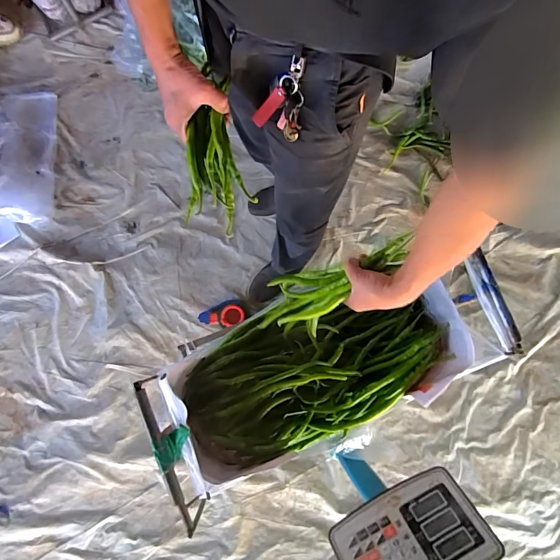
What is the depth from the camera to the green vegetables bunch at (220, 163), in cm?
54.4
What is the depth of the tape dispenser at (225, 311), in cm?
125.9
